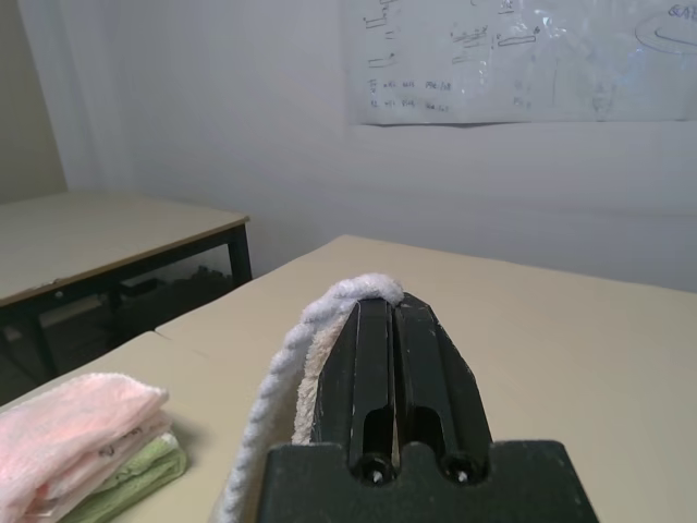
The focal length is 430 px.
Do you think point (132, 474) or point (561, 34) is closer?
point (132, 474)

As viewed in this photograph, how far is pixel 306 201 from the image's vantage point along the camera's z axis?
1.654m

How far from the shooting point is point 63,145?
2.113m

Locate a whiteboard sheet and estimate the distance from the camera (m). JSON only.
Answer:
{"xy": [523, 60], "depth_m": 1.067}

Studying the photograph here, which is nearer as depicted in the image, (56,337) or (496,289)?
(496,289)

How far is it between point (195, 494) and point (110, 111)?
2199mm

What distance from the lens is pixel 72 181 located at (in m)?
2.183

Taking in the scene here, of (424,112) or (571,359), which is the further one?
(424,112)

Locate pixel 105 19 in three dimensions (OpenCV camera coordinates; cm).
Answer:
(-108.2, -110.5, 193.4)

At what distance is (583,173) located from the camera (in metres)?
1.082

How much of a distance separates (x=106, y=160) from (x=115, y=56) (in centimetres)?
53.2

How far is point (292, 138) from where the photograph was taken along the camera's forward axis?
1.574 meters

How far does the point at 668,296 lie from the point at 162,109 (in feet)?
6.448

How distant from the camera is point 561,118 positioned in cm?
106.5

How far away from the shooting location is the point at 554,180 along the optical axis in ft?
3.694

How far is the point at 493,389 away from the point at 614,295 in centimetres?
38.4

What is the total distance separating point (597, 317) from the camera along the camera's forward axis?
0.710 meters

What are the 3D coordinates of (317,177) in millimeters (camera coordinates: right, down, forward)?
(-95, -312, 1579)
